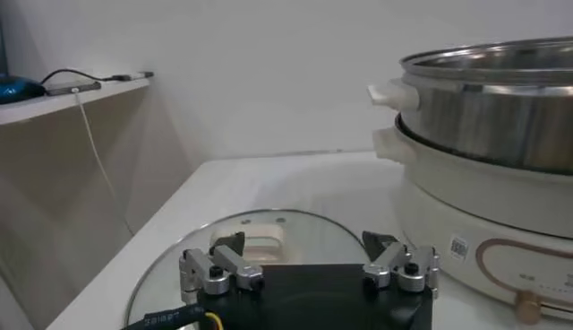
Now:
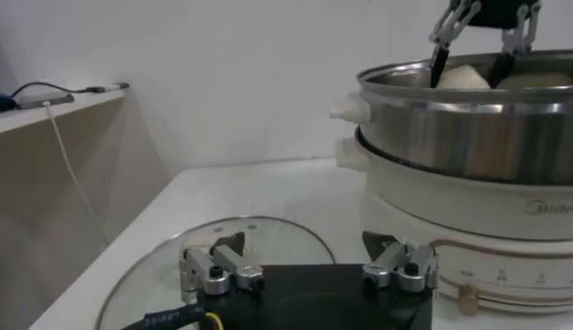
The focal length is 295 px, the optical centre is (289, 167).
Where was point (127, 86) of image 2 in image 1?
[152, 75]
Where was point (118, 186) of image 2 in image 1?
[142, 175]
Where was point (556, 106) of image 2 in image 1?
out of view
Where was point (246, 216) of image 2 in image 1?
[276, 209]
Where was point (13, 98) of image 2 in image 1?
[43, 84]
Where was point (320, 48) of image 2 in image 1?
[350, 36]
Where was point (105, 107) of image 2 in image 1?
[130, 95]
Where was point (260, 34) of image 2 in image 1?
[287, 21]
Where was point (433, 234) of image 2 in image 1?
[485, 232]
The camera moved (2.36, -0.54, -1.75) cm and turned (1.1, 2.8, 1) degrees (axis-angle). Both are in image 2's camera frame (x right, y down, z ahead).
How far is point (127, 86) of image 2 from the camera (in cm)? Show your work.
In image 1: (152, 75)
Lens distortion: small
With the camera's turn undone = (152, 75) rotated by (-1.1, -2.8, -1) degrees = (133, 82)
Shift in x = 133 - 127 = 6 px, too small to triangulate
Depth ≈ 67.1 cm
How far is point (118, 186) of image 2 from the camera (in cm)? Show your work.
In image 1: (142, 175)
Lens distortion: small
With the camera's turn undone = (142, 175) rotated by (-1.1, -2.8, -1) degrees = (124, 184)
Shift in x = 124 - 118 = 6 px, too small to triangulate
Depth ≈ 77.3 cm
